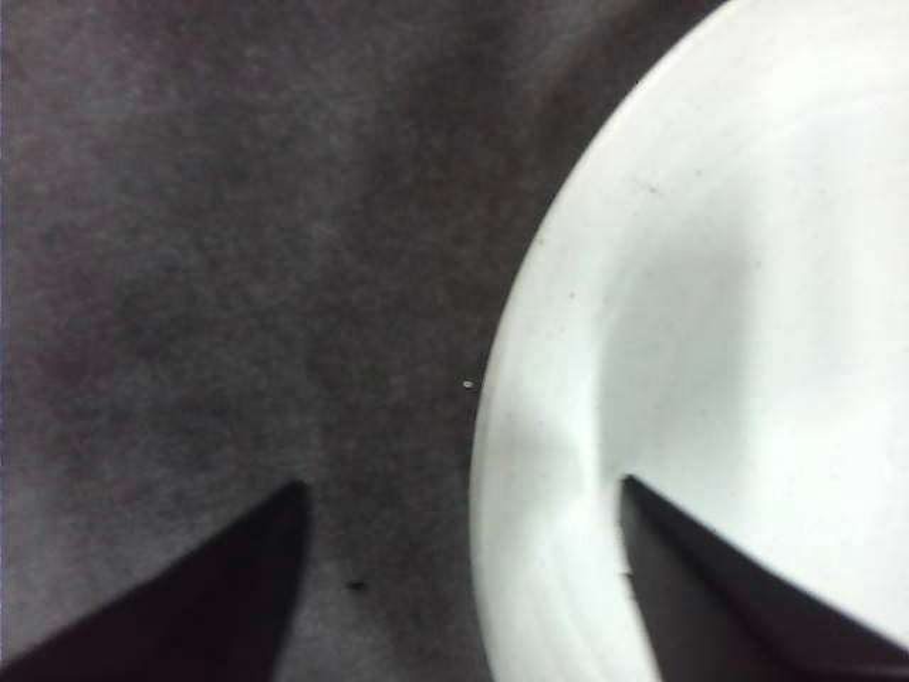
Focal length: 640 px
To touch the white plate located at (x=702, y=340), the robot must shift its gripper 0.049 metres to the right, 0.024 metres up and 0.022 metres forward.
